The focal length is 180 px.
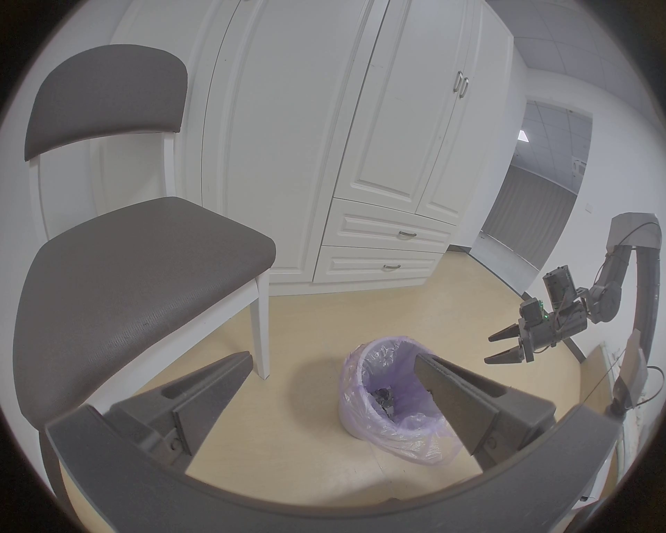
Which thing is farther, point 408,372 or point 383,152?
point 383,152

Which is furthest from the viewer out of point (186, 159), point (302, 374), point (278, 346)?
point (278, 346)

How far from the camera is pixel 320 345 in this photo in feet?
2.015

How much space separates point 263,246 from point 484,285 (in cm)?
199.9

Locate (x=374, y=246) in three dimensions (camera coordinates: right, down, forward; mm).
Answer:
(180, -89, 758)

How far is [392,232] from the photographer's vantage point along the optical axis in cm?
74.6

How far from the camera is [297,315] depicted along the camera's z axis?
2.308 ft

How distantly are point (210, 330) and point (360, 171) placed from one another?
1.920 ft

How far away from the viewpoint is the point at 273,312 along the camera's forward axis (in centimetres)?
68.4

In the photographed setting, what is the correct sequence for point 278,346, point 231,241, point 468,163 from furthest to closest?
point 468,163 > point 278,346 > point 231,241

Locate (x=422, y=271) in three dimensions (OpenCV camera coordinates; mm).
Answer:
(543, 26, 1013)

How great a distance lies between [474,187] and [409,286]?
2.282 ft

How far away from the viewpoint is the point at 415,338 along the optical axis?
728 millimetres

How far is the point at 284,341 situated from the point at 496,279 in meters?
2.429

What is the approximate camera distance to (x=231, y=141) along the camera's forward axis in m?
0.371

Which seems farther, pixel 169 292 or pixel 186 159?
pixel 186 159

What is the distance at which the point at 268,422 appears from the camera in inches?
14.29

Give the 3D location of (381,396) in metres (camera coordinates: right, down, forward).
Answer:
(0.113, 0.299, 0.354)

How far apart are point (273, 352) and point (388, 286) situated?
69.8 centimetres

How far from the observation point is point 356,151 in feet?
1.638

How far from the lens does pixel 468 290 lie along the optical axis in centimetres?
125.6

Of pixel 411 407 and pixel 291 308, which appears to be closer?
pixel 411 407

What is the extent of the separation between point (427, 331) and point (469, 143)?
91.2 centimetres
